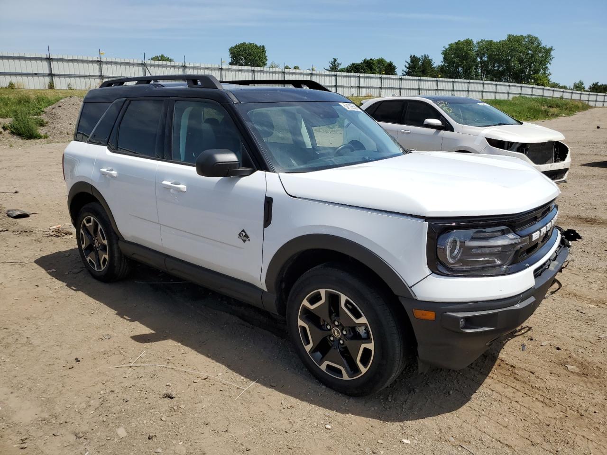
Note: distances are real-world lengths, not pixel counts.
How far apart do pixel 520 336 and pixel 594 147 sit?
15.7 meters

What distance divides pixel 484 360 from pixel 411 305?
4.10ft

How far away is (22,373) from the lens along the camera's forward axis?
3.54m

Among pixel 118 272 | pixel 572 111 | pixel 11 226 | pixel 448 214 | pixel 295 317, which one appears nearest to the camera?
pixel 448 214

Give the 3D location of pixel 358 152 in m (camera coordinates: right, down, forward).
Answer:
(0.42, -0.57, 3.82)

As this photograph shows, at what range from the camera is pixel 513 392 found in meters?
3.19

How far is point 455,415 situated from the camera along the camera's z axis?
2.99 meters

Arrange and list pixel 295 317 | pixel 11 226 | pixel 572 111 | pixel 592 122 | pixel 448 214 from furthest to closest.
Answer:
pixel 572 111 > pixel 592 122 > pixel 11 226 > pixel 295 317 > pixel 448 214

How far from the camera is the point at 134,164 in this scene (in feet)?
14.2

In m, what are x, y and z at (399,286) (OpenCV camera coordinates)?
(0.52, 0.32, 2.71)

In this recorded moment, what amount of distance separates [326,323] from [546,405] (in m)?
1.43

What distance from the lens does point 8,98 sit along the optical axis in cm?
2250

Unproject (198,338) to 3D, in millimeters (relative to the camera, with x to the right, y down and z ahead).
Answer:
(-841, 890, 3996)

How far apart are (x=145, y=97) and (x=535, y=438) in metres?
3.93

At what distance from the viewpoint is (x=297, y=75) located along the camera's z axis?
39.1 m

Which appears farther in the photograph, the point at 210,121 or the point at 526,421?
the point at 210,121

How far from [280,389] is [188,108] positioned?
7.44 feet

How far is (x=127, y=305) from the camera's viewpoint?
4.66 meters

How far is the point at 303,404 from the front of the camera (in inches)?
122

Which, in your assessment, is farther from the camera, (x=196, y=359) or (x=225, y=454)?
(x=196, y=359)

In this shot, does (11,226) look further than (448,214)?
Yes

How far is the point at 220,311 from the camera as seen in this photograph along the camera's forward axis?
14.7ft

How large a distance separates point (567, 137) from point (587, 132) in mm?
3239
